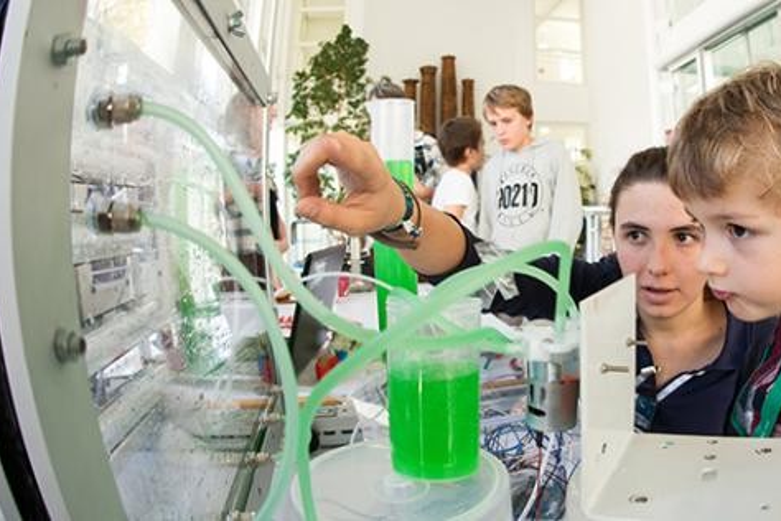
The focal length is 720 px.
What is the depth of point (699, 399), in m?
0.91
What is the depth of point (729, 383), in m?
0.92
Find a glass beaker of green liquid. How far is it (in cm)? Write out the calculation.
Location: (434, 399)
Opposite edges: (434, 478), (450, 305)
Span in pixels = sqrt((450 - 434)**2 + (478 - 305)**2) = 174 px
Actual span ~ 12.3 cm
Depth = focal length * actual span / span in pixels = 720 * 12.3 / 174 = 50.9 cm
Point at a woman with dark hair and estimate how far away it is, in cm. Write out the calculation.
Location: (643, 248)
Opposite edges: (300, 155), (758, 350)
Span in pixels = sqrt((758 - 300)**2 + (350 - 155)**2) = 498 px
Actual span ~ 70.1 cm
Depth = focal length * actual span / span in pixels = 720 * 70.1 / 498 = 101.3 cm
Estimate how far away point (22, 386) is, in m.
0.33
